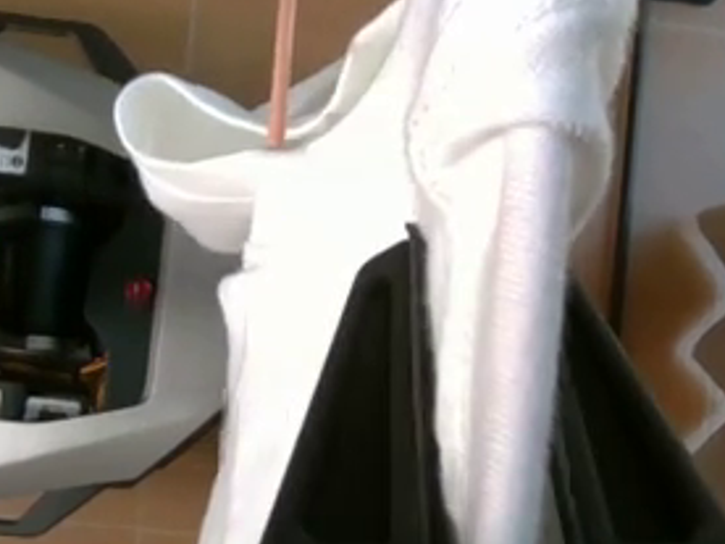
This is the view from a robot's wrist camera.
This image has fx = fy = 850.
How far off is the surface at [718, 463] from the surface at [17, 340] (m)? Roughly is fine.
Around 0.96 m, point to point.
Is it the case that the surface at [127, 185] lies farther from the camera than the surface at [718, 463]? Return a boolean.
false
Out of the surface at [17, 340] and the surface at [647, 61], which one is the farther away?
The farther one is the surface at [647, 61].
